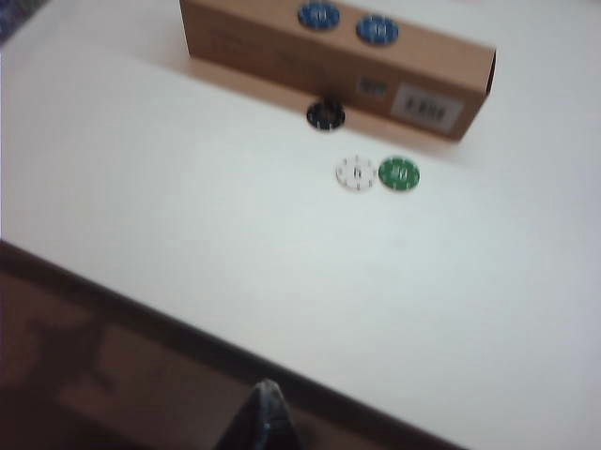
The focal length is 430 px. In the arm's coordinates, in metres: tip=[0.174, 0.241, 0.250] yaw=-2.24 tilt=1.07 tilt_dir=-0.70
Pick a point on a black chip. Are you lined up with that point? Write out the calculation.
Black chip: at (326, 115)
Going straight down, the gripper lands at: (275, 441)
Gap right in the picture ≈ 0.034 m
Gap up in the picture ≈ 0.291 m
Picture right, in the arm's axes = (cos(yaw), sin(yaw)) = (cos(-2.24), sin(-2.24)) = (-0.620, -0.784)
Picture up, in the arm's axes = (-sin(yaw), cos(yaw)) = (0.784, -0.620)
Move = gap right * picture right + gap up * picture up = 0.034 * (-0.620, -0.784) + 0.291 * (0.784, -0.620) = (0.207, -0.207) m
Goal = tip + move = (0.174, 0.241) + (0.207, -0.207) = (0.381, 0.034) m
Distance to move = sqrt(0.207^2 + (-0.207)^2) = 0.293 m
Lined up (within 0.02 m)? 0.293 >= 0.02, so no
